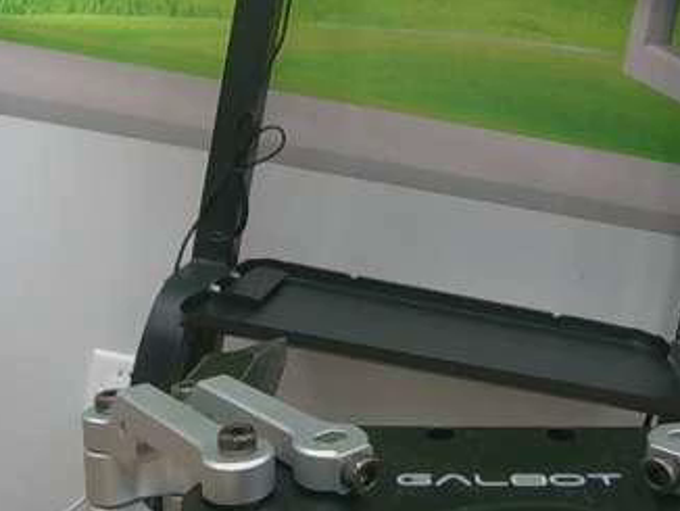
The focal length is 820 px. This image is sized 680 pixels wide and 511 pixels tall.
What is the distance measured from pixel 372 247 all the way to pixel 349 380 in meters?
0.166

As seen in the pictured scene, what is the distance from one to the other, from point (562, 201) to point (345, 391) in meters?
0.347

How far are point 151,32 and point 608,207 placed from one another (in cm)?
57.3

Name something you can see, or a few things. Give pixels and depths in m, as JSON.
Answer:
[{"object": "black stand", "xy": [432, 330], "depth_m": 0.769}]

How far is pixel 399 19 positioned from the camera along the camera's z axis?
3.042 ft

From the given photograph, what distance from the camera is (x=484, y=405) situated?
3.291ft

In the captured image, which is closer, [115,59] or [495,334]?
[495,334]

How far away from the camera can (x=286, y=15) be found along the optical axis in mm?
930

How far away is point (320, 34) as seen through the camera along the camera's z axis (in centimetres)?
93.9

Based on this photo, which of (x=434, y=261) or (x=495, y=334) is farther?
(x=434, y=261)

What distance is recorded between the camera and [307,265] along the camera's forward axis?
99.2 cm

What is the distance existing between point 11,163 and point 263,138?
296 mm

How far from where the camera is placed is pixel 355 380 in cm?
101.2

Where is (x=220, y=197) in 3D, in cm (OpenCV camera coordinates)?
(-12.0, -6.1, 85.1)

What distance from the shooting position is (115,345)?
102.6 centimetres

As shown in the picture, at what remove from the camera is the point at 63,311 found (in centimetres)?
102.4

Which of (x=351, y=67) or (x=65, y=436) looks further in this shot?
(x=65, y=436)

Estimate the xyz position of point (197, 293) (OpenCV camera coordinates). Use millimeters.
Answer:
(-130, 33, 788)
